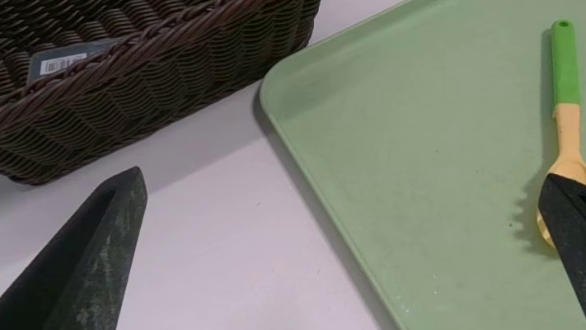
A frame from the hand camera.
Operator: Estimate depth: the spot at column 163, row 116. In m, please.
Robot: 0.371 m
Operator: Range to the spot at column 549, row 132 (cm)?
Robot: 32.7 cm
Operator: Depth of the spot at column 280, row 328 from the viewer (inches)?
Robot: 11.4 in
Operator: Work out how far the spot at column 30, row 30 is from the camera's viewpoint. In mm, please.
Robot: 432 mm
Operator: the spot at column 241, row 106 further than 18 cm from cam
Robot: yes
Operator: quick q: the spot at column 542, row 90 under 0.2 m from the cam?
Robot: no
